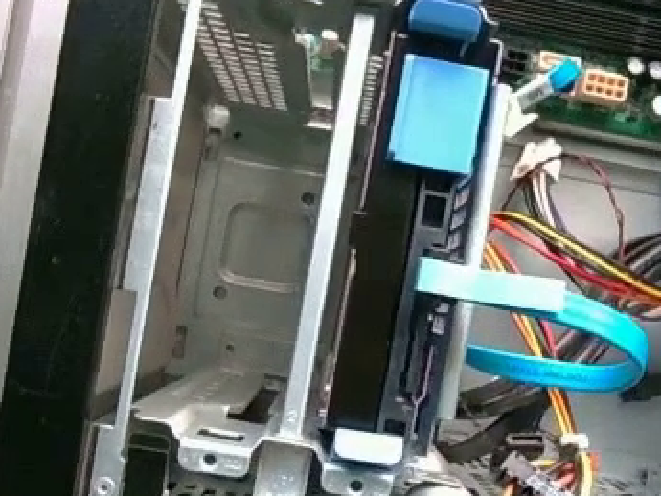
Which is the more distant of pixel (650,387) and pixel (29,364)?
pixel (650,387)
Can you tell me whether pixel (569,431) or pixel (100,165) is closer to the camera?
pixel (100,165)
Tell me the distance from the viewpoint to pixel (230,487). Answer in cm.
~18.1 cm
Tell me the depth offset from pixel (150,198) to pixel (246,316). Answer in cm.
~16.1 cm
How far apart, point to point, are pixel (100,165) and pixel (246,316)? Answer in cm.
~17.4 cm
